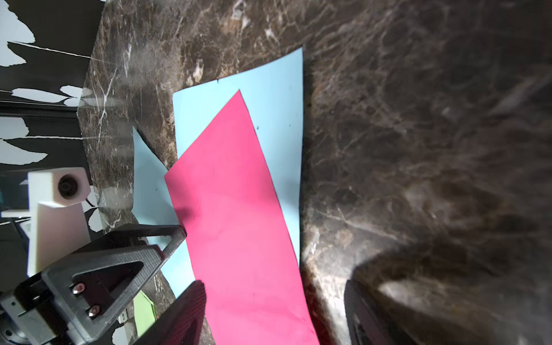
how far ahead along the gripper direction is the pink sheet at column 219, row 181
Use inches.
The pink sheet at column 219, row 181 is 2.9 inches ahead.

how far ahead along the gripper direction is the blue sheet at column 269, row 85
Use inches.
The blue sheet at column 269, row 85 is 2.2 inches ahead.

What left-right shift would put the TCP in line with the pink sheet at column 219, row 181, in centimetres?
Best guess: 4.4 centimetres to the left.

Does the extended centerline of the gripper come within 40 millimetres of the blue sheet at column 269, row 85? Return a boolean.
false

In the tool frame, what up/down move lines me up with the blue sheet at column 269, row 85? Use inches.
You'd move 3.2 inches up.

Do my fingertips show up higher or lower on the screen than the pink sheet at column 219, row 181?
The fingertips are lower in the image.

